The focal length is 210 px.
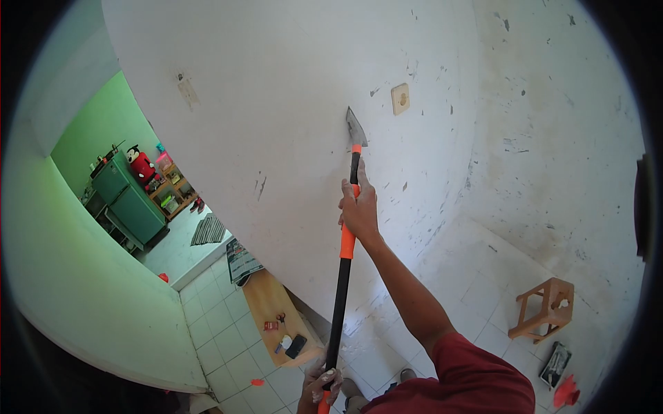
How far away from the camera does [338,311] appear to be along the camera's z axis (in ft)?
1.236

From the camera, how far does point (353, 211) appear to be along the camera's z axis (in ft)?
1.260

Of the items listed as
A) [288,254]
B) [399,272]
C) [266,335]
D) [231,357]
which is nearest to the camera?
[399,272]

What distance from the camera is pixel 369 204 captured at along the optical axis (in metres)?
0.385

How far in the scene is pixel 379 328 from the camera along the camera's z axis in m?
1.300

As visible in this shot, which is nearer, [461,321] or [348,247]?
[348,247]

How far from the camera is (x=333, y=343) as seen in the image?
354 mm

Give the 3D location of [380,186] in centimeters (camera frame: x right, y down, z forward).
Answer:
(17.1, -6.9, 67.2)

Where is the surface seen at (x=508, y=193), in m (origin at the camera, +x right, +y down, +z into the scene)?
(1.369, -0.110, 1.173)

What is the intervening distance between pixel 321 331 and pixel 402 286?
4.146ft

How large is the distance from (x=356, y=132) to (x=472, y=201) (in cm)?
163.7

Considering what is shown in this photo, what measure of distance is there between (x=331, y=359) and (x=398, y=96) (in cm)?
66.0

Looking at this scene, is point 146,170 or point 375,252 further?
point 146,170

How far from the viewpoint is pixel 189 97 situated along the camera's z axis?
0.765 ft

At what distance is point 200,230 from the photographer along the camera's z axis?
2280 millimetres

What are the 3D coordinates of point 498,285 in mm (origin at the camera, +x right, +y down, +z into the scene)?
(1388, 628, 1217)

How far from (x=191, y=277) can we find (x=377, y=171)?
7.808ft

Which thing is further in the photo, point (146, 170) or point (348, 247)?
point (146, 170)

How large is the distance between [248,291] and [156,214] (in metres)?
2.131

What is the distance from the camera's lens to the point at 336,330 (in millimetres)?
360

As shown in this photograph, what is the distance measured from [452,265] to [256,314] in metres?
1.525

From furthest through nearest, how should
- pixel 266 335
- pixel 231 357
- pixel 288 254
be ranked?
pixel 231 357, pixel 266 335, pixel 288 254

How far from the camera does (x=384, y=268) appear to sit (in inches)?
14.95
